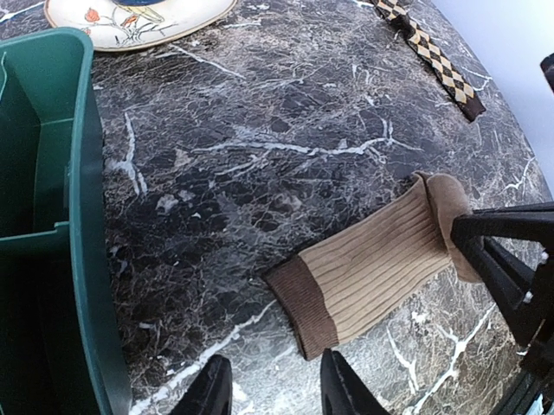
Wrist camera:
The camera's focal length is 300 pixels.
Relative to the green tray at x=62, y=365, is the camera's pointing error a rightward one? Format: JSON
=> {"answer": "yes"}
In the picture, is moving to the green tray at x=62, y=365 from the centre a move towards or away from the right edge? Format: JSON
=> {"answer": "away from"}
